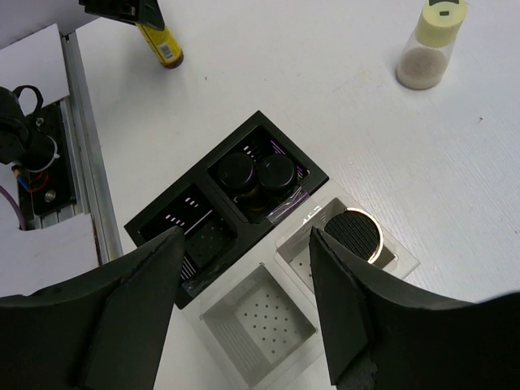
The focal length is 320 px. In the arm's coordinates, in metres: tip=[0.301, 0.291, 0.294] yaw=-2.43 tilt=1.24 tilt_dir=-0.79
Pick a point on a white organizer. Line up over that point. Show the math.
White organizer: pixel (262, 349)
Spot straight below the gripper: (281, 272)
Offset right in the image ≈ -0.035 m
Offset up in the image ≈ -0.074 m
Image right, in the arm's axes = (cos(yaw), sin(yaw)) = (cos(-2.43), sin(-2.43)) = (-0.757, -0.653)
Image up, in the arm's axes = (-sin(yaw), cos(yaw)) = (0.653, -0.757)
Move = offset right × image right + offset up × image up = -0.035 × (-0.757, -0.653) + (-0.074) × (0.653, -0.757) = (-0.022, 0.079) m
New position = tip + move = (0.301, 0.291) + (-0.022, 0.079) = (0.279, 0.370) m
Length of the move = √((-0.022)² + 0.079²) = 0.082 m
Lined up to begin with (within 0.02 m)? 0.082 ≥ 0.02, so no
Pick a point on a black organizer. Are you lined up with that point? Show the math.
Black organizer: pixel (215, 231)
Spot straight below the gripper: (281, 272)
Offset right in the image ≈ -0.098 m
Offset up in the image ≈ 0.066 m
Image right, in the arm's axes = (cos(yaw), sin(yaw)) = (cos(-2.43), sin(-2.43)) = (-0.757, -0.653)
Image up, in the arm's axes = (-sin(yaw), cos(yaw)) = (0.653, -0.757)
Move = offset right × image right + offset up × image up = -0.098 × (-0.757, -0.653) + 0.066 × (0.653, -0.757) = (0.117, 0.014) m
New position = tip + move = (0.301, 0.291) + (0.117, 0.014) = (0.418, 0.305) m
Length of the move = √(0.117² + 0.014²) = 0.118 m
Lined up (within 0.02 m)? 0.118 ≥ 0.02, so no
